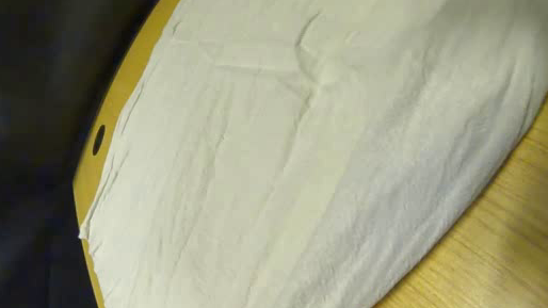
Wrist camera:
depth from camera for the spot at pixel column 490, row 74
I need it in millimeters. Just the number.
Answer:
101
depth from camera for the spot at pixel column 190, row 307
I need it in millimeters. Just the number.
Answer:
174
depth from camera for the spot at pixel column 240, row 177
I need it in millimeters. Just the number.
Answer:
182
depth from camera for the spot at pixel column 441, row 55
I need it in millimeters. Just the number.
Answer:
118
